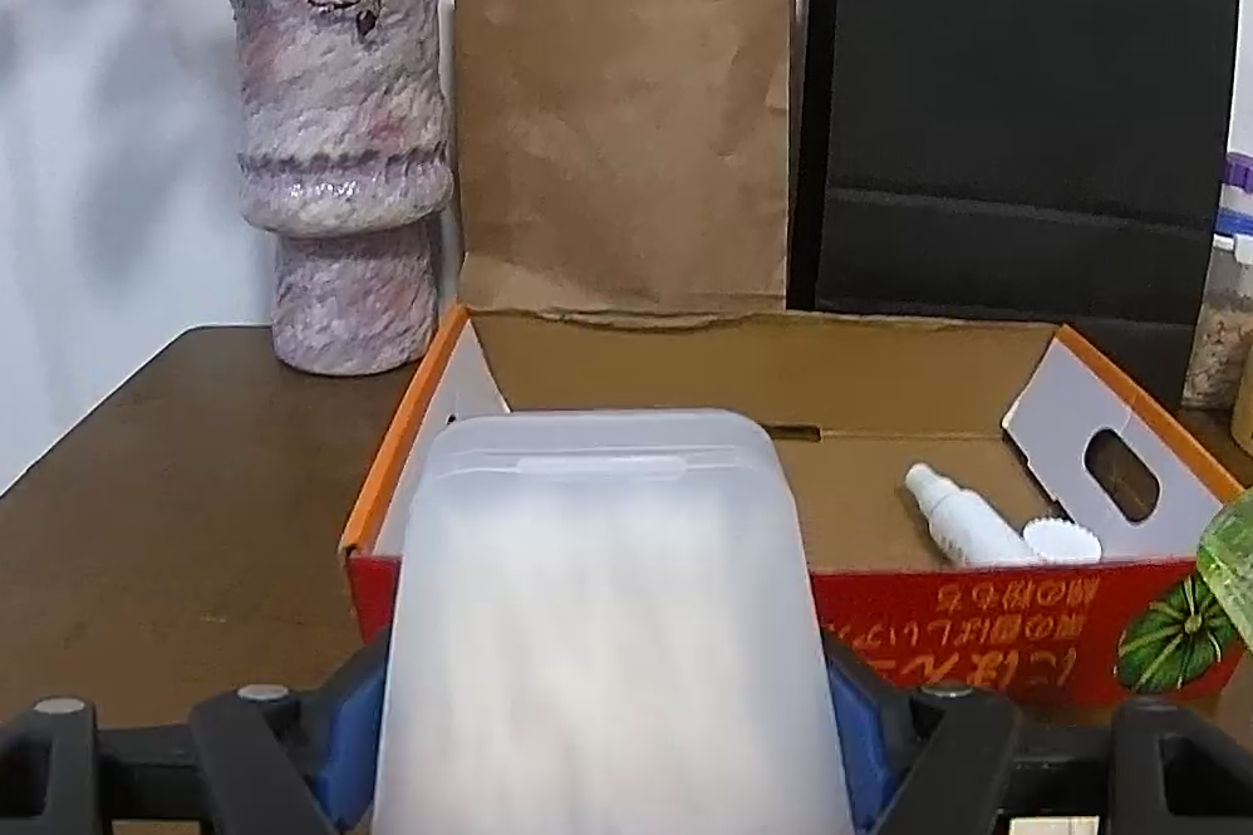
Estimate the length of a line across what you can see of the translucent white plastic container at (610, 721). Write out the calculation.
Physical size: about 5.6 cm
Edges: (389, 667), (824, 673)
Size in the image = sqrt((824 - 389)^2 + (673 - 667)^2) = 435 px
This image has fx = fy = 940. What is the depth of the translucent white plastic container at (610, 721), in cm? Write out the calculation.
Distance from the camera = focal length * physical size / size in the image = 940 * 5.6 / 435 = 12.1 cm
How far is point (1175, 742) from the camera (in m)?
0.083
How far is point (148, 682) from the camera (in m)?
0.314
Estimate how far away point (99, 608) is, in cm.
35.2
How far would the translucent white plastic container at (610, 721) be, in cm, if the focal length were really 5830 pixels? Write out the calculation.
Distance from the camera = focal length * physical size / size in the image = 5830 * 5.6 / 435 = 75.1 cm
